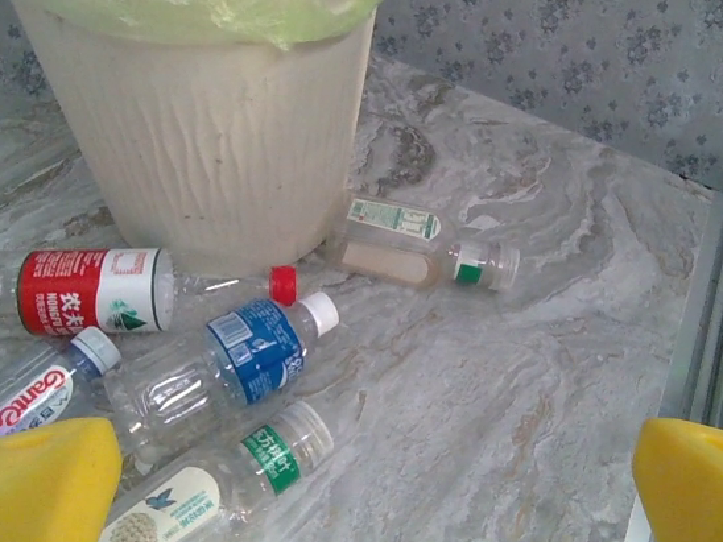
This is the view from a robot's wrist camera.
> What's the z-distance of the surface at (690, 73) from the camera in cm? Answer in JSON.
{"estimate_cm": 60.3}
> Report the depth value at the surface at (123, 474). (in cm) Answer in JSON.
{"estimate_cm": 34.1}
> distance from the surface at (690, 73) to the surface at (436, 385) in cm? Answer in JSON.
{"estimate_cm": 51.1}
